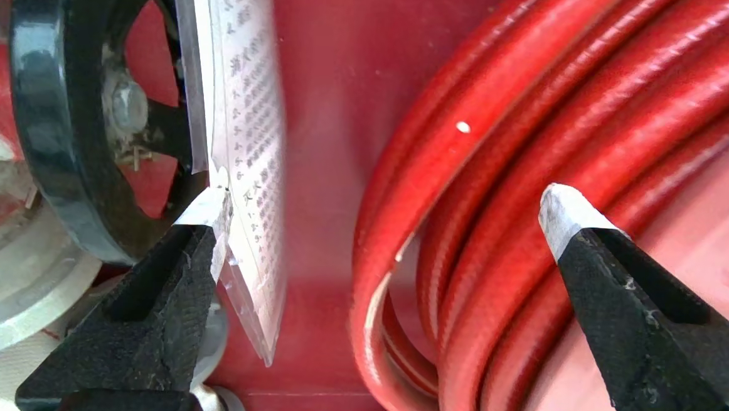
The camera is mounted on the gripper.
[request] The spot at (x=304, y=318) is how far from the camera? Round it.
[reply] The spot at (x=304, y=318) sits about 39 centimetres away.
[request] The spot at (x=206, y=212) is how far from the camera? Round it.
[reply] The spot at (x=206, y=212) sits about 10 centimetres away.
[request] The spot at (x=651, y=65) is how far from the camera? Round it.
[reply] The spot at (x=651, y=65) sits about 13 centimetres away.
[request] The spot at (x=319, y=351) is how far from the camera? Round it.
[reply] The spot at (x=319, y=351) sits about 44 centimetres away.
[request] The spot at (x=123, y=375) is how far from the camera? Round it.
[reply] The spot at (x=123, y=375) sits about 6 centimetres away.
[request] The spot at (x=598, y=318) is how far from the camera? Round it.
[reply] The spot at (x=598, y=318) sits about 9 centimetres away.
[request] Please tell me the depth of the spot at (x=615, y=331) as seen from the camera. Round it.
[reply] Its depth is about 9 centimetres.
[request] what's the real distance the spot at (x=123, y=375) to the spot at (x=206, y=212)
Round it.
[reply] Approximately 5 centimetres.
